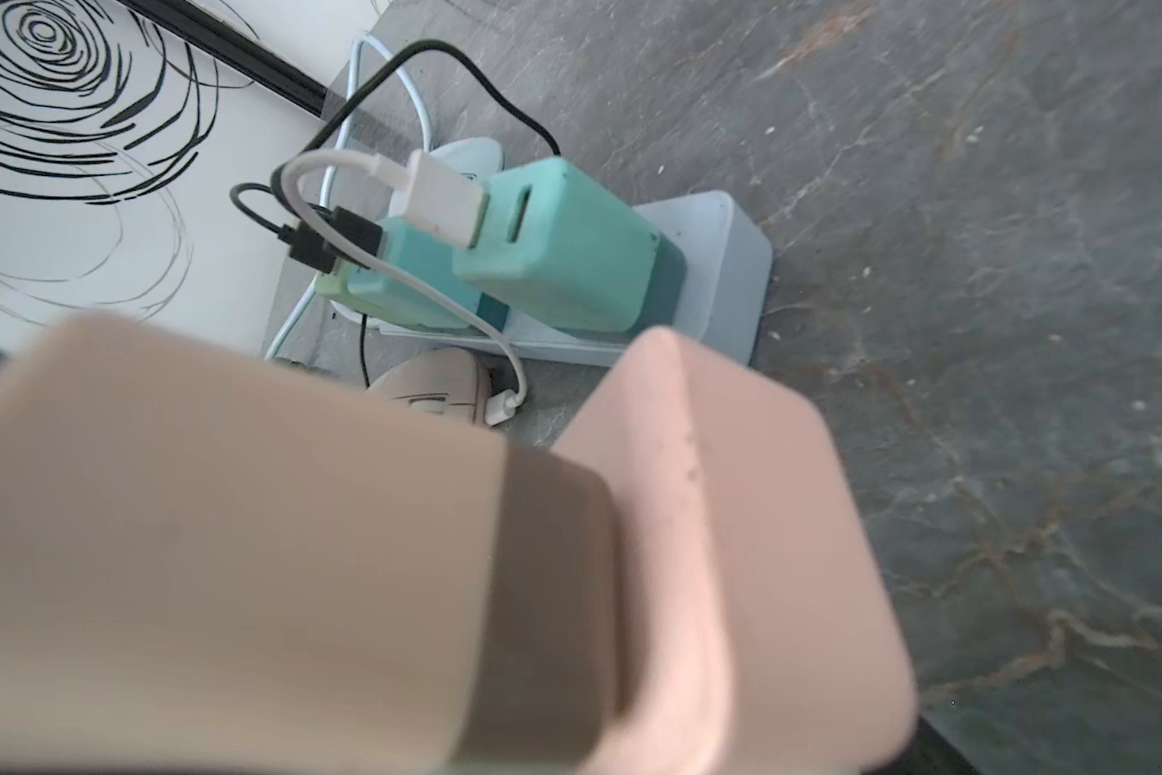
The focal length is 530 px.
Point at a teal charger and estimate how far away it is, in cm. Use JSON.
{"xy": [566, 255], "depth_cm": 11.3}
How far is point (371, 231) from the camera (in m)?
0.169
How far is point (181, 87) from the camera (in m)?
0.637
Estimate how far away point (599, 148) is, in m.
0.232
